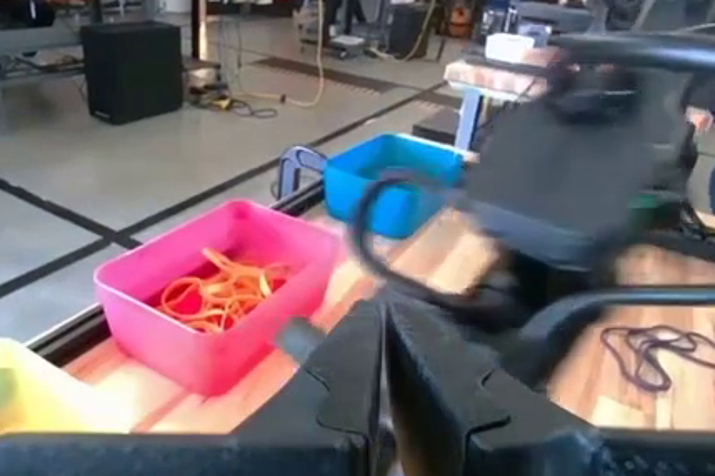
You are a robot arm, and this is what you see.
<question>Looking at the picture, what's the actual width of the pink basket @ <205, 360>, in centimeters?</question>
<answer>20.2cm</answer>
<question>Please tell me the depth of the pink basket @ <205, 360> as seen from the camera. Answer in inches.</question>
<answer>14.4in</answer>
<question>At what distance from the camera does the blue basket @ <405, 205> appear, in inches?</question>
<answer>24.0in</answer>
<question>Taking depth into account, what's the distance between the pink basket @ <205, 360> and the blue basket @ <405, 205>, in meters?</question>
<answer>0.318m</answer>
